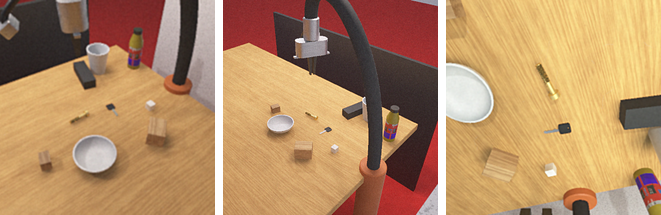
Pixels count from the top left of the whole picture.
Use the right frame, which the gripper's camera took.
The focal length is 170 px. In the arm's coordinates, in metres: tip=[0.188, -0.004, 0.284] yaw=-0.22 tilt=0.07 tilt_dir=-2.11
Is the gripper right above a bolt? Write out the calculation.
Bolt: at (547, 81)
Where the gripper would land: (549, 88)
Offset right in the image: about -0.002 m
Offset up in the image: about 0.011 m
Image right, in the arm's axes = (cos(yaw), sin(yaw)) = (cos(-0.22), sin(-0.22)) = (0.976, -0.218)
Image up, in the arm's axes = (-sin(yaw), cos(yaw)) = (0.218, 0.976)
Move = offset right * image right + offset up * image up = -0.002 * (0.976, -0.218) + 0.011 * (0.218, 0.976) = (0.000, 0.011) m
New position = tip + move = (0.188, -0.004) + (0.000, 0.011) = (0.188, 0.007) m
Length of the move = sqrt(0.000^2 + 0.011^2) = 0.011 m
Lined up (within 0.02 m)? 0.011 < 0.02, so yes
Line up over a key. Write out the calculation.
Key: at (561, 129)
Where the gripper would land: (549, 88)
Offset right in the image: about 0.023 m
Offset up in the image: about -0.090 m
Image right, in the arm's axes = (cos(yaw), sin(yaw)) = (cos(-0.22), sin(-0.22)) = (0.976, -0.218)
Image up, in the arm's axes = (-sin(yaw), cos(yaw)) = (0.218, 0.976)
Move = offset right * image right + offset up * image up = 0.023 * (0.976, -0.218) + (-0.090) * (0.218, 0.976) = (0.003, -0.093) m
New position = tip + move = (0.188, -0.004) + (0.003, -0.093) = (0.191, -0.097) m
Length of the move = sqrt(0.003^2 + (-0.093)^2) = 0.093 m
Lined up before moving (within 0.02 m)? 0.093 >= 0.02, so no
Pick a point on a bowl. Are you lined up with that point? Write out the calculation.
Bowl: at (459, 92)
Where the gripper would land: (549, 88)
Offset right in the image: about -0.150 m
Offset up in the image: about -0.015 m
Image right, in the arm's axes = (cos(yaw), sin(yaw)) = (cos(-0.22), sin(-0.22)) = (0.976, -0.218)
Image up, in the arm's axes = (-sin(yaw), cos(yaw)) = (0.218, 0.976)
Move = offset right * image right + offset up * image up = -0.150 * (0.976, -0.218) + (-0.015) * (0.218, 0.976) = (-0.150, 0.018) m
New position = tip + move = (0.188, -0.004) + (-0.150, 0.018) = (0.038, 0.014) m
Length of the move = sqrt((-0.150)^2 + 0.018^2) = 0.151 m
Lined up (within 0.02 m)? 0.151 >= 0.02, so no
